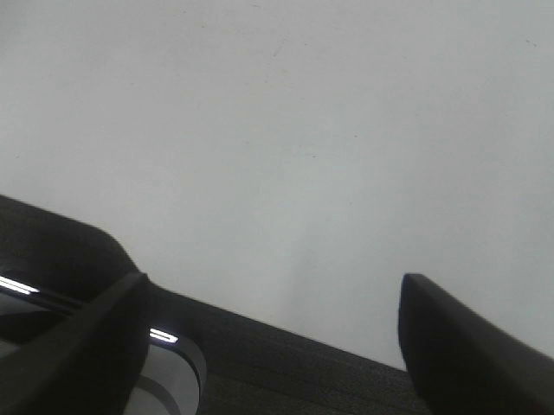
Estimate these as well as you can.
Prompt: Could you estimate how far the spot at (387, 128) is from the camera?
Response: 31.2 cm

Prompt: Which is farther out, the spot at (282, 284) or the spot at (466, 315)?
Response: The spot at (282, 284)

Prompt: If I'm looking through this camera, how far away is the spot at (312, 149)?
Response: 30.7 cm

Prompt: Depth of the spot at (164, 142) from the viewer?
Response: 30.5 cm

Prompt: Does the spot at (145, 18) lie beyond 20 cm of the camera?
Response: Yes

